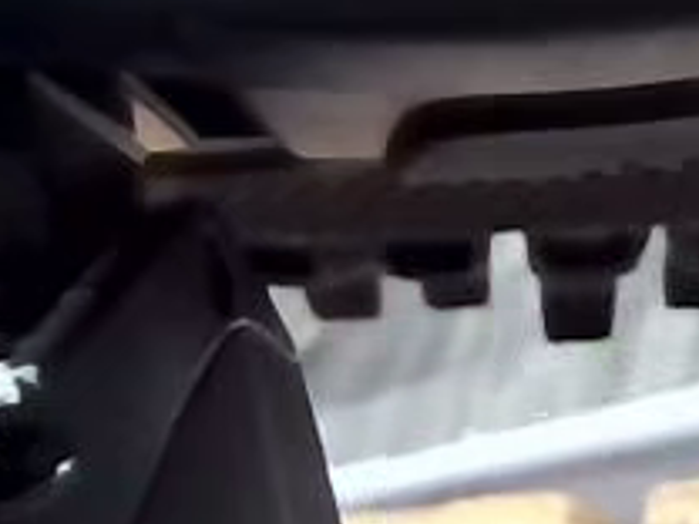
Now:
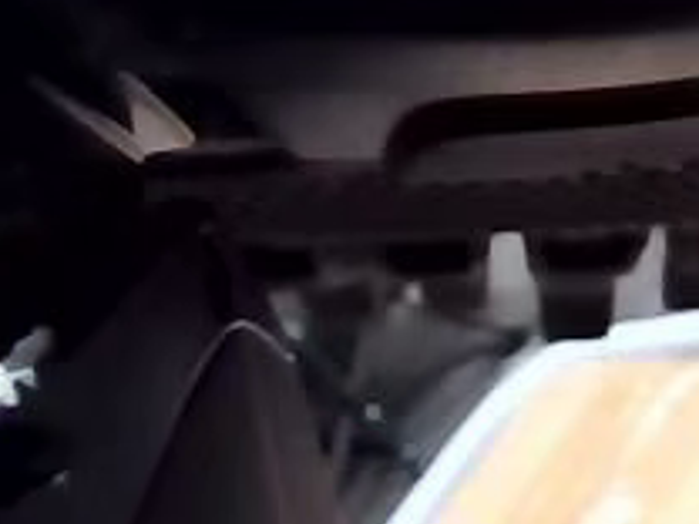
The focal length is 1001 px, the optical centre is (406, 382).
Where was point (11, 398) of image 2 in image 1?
on the gripper
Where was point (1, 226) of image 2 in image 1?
on the gripper
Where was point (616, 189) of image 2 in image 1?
on the gripper
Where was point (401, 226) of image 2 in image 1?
on the gripper
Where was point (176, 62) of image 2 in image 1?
on the gripper
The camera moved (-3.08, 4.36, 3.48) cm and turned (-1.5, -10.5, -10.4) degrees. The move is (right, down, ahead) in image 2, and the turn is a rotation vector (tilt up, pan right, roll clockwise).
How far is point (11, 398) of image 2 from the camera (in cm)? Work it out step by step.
In image 1: it moves with the camera, so can't triangulate
Depth ≈ 4.8 cm
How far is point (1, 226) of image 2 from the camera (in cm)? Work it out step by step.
In image 1: it moves with the camera, so can't triangulate
Depth ≈ 5.8 cm
